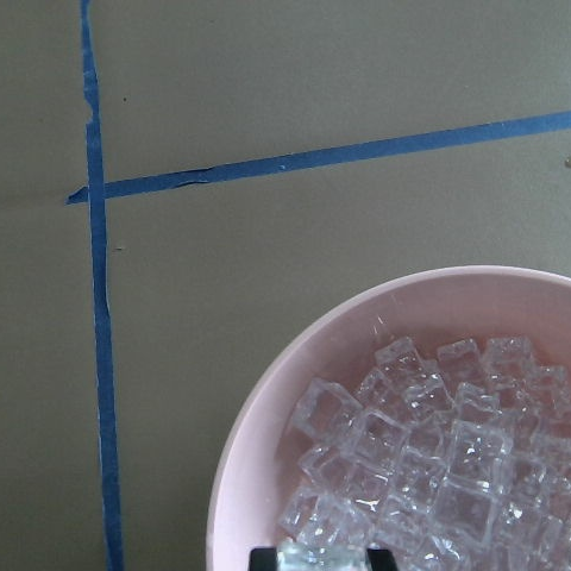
Determine whether the ice at 325,411 is narrower than 48 mm.
Yes.
